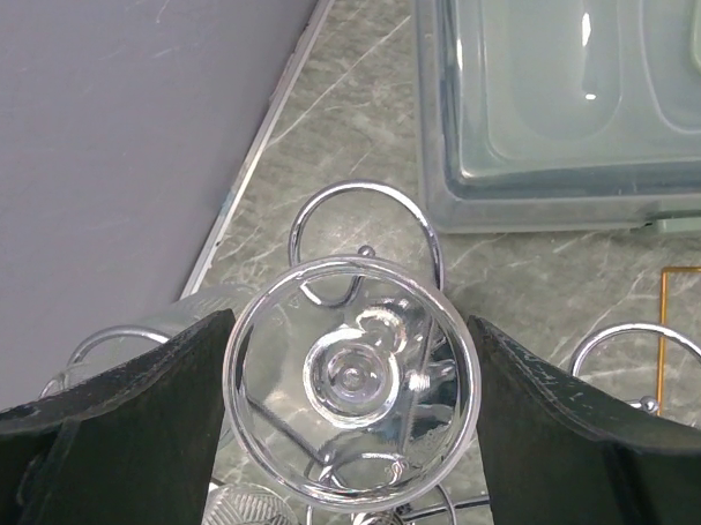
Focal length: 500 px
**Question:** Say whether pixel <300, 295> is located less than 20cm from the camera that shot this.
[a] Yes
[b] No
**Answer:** a

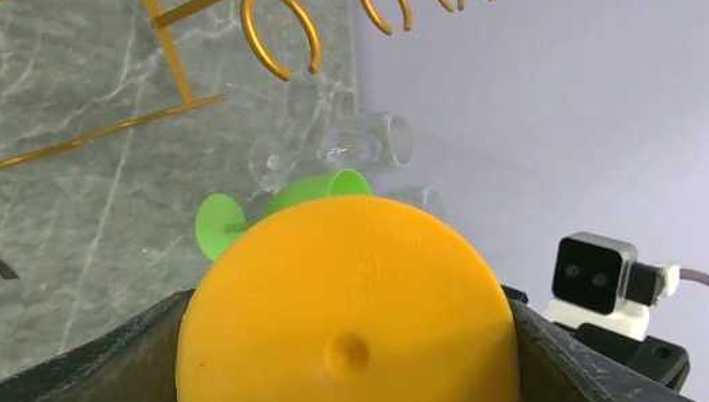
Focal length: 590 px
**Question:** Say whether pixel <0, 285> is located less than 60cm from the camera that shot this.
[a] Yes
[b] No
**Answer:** a

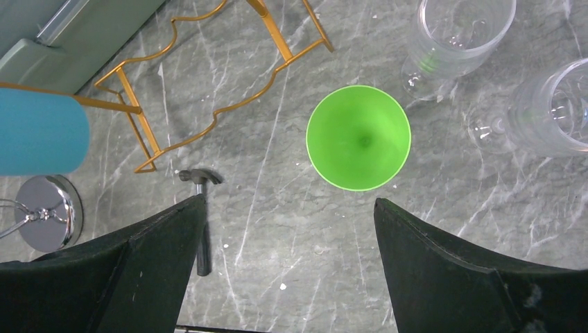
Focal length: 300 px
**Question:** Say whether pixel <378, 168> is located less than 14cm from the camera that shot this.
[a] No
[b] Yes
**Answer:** a

